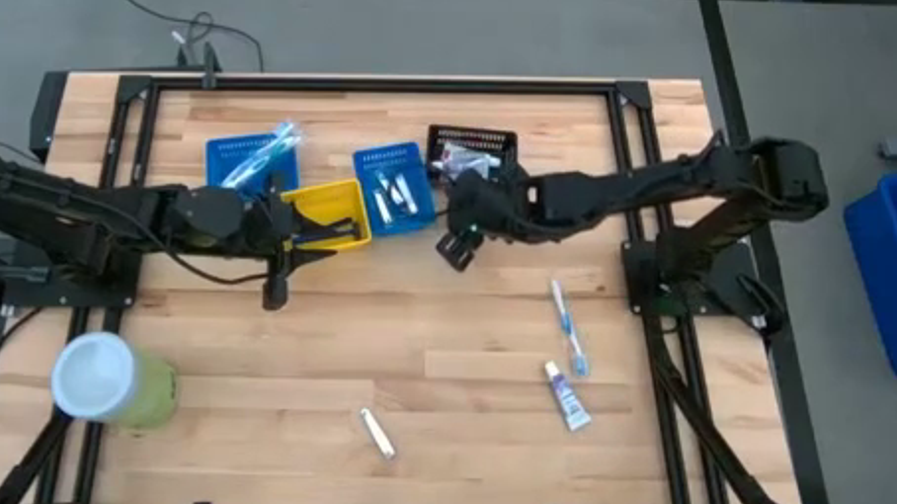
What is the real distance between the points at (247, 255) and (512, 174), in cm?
40.6
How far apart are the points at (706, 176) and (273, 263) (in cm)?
51.9
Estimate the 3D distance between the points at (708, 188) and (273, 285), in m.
0.510
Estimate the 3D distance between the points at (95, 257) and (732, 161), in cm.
83.2
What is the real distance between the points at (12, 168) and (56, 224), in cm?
18.5
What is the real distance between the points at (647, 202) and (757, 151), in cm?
13.4
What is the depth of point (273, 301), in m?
0.775
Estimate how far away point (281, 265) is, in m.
0.801
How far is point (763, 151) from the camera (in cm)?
70.7
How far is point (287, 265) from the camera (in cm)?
80.4
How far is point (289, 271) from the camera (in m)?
0.811
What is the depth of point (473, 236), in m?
0.927
